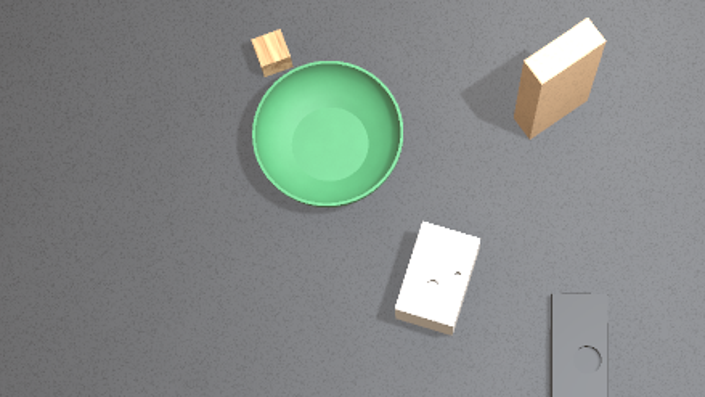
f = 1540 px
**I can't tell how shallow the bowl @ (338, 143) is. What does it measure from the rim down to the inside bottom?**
2.9 cm

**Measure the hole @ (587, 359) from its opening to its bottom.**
0.5 cm

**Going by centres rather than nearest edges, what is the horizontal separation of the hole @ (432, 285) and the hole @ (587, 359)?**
12.5 cm

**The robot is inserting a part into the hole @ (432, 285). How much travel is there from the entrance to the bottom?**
0.8 cm

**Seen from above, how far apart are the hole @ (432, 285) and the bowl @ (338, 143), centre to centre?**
14.4 cm

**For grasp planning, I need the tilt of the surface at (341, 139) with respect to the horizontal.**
0°

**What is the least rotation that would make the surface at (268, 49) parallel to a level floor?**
0°

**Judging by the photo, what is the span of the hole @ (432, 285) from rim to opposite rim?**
1.0 cm

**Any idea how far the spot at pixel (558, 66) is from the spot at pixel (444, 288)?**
18.2 cm

